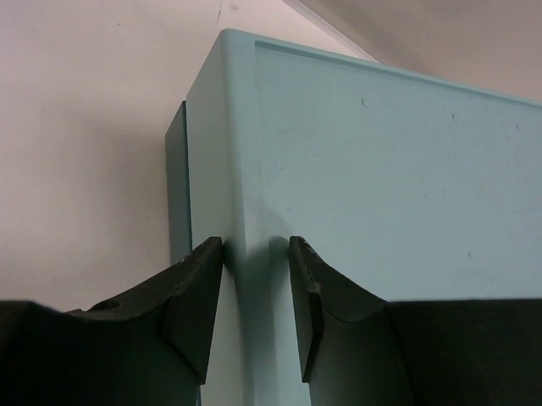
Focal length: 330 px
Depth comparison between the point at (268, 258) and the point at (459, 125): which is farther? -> The point at (459, 125).
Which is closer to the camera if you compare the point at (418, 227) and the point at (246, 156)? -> The point at (246, 156).
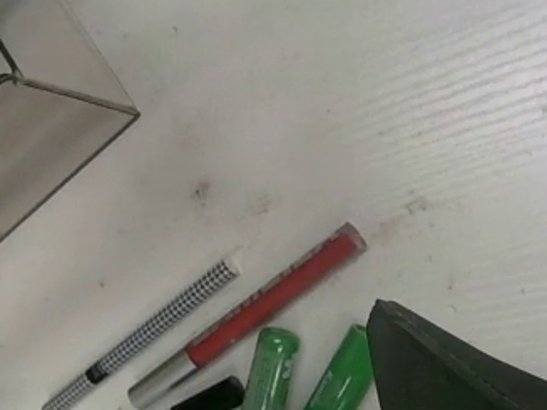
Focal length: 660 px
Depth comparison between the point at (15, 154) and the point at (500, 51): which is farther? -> The point at (500, 51).
